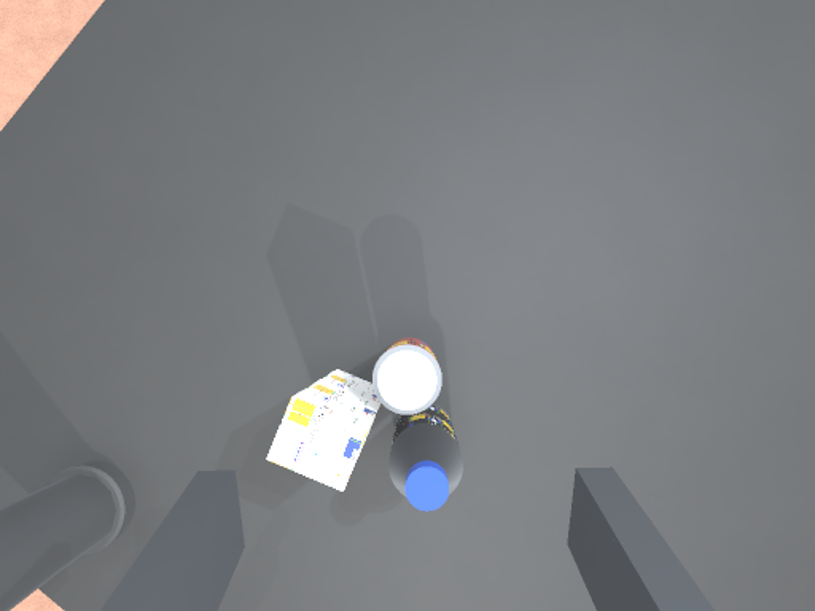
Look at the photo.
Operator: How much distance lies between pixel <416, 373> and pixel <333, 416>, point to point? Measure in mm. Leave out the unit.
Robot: 71
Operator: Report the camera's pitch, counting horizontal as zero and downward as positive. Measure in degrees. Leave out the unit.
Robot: 88
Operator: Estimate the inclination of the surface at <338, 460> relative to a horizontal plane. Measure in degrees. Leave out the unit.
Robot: 0
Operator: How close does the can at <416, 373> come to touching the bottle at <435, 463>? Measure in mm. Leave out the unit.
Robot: 15
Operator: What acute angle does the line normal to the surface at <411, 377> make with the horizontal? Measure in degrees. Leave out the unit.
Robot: 90
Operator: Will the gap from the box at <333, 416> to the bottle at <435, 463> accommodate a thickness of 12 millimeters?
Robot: yes
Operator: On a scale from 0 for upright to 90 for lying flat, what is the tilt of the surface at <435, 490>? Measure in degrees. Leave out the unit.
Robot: 90
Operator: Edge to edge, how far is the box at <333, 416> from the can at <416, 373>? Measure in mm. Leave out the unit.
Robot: 10
